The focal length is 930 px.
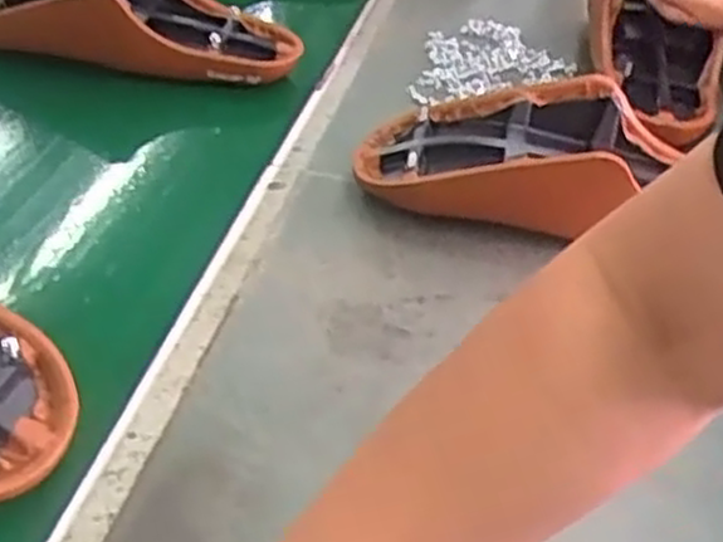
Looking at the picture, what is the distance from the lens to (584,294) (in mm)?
348

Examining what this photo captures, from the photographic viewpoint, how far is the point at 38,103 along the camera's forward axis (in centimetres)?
123.4

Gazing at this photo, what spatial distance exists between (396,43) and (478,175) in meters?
0.509

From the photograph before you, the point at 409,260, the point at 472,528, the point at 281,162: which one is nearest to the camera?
the point at 472,528

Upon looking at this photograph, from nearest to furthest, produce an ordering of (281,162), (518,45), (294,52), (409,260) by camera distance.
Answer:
(409,260) < (281,162) < (294,52) < (518,45)

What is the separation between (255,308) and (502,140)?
350 millimetres

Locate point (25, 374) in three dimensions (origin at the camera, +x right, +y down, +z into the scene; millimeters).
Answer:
(-264, 81, 727)

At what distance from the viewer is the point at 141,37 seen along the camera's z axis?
1.151 meters

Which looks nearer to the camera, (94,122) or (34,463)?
(34,463)

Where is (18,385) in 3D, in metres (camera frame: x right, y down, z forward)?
(-0.267, 0.089, 0.717)

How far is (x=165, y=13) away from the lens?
1226 millimetres

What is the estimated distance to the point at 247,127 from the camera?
1.303 m

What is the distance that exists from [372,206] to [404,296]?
5.38 inches

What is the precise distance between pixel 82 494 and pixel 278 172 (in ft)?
1.559

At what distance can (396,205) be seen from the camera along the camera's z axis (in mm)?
998

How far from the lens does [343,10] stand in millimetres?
1650

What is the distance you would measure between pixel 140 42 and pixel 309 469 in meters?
0.666

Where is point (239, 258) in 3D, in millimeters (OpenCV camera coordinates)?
(-122, -13, 929)

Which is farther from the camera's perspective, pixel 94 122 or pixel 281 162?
pixel 94 122

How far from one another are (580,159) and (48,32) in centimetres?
68.0

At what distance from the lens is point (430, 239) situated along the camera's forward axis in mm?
992

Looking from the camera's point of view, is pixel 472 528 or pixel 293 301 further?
pixel 293 301

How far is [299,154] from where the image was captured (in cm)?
109.9
